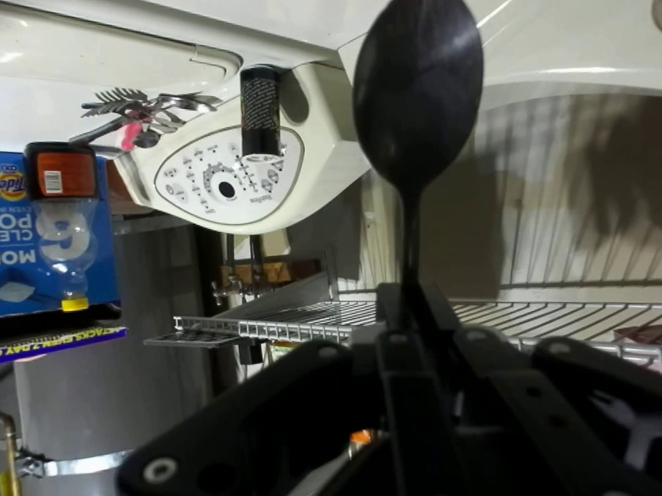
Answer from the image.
Quick one: depth of the spoon at (418,94)? (Unit: inches) 5.9
Which is more close to camera, point (36,407) or point (240,175)? point (240,175)
Which of the two, point (187,438) or point (599,245), is further from the camera? point (599,245)
I'd like to know which is nearer the camera: point (169,96) or point (219,172). point (169,96)
Distance of point (456,394) from the lens? (Unit: inches) 5.0
